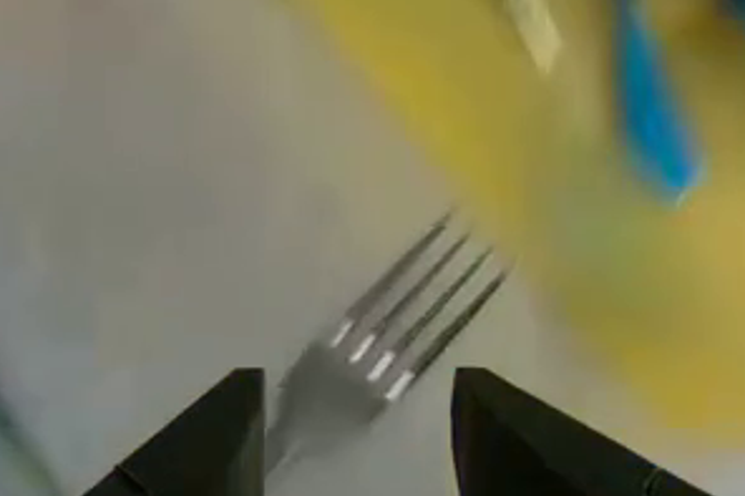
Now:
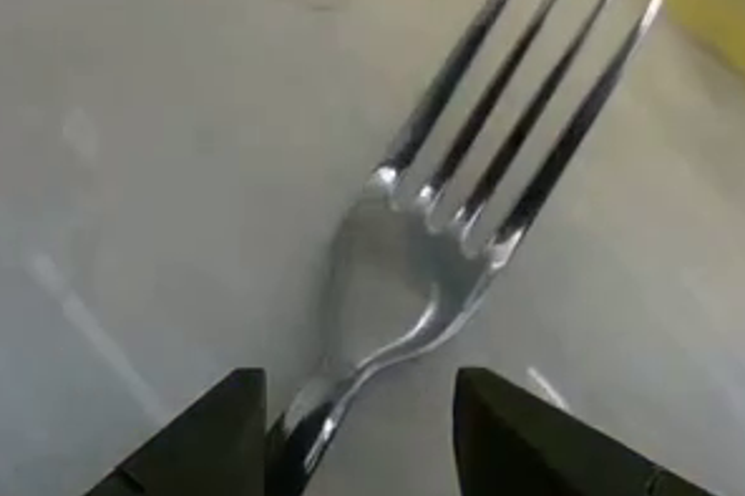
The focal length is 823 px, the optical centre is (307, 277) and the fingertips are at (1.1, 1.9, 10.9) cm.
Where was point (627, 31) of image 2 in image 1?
[496, 280]
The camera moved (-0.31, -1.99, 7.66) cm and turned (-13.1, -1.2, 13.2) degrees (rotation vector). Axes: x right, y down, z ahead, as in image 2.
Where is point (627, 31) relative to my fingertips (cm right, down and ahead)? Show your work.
In image 1: (496, 280)
Lens distortion: small
Corrected for the turn = (496, 280) rotated by (13.1, 1.2, -13.2) degrees = (494, 42)
Shift in x = 494 − 627 = -133 px
Pixels from centre = 494 − 307 = 187 px
Depth = (focal length × move right − pixels from centre × move ahead) ÷ shift = (823 × (-0.31) − 187 × 7.66) ÷ (-133) = (-255.13 − 1432.42) ÷ (-133) = -1687.55 ÷ (-133) = 12.7 cm
Right of the camera = (x − centre x) × depth ÷ focal length = (627 − 307) × 12.7 ÷ 823 = 4.9 cm
Down from the camera = (y − centre y) × depth ÷ focal length = (31 − 277) × 12.7 ÷ 823 = -3.8 cm
From the fingertips = (right, down, depth) − fingertips = (4.9, -3.8, 12.7) − (1.1, 1.9, 10.9) = (3.8, -5.7, 1.8) cm
Between the fingers? no
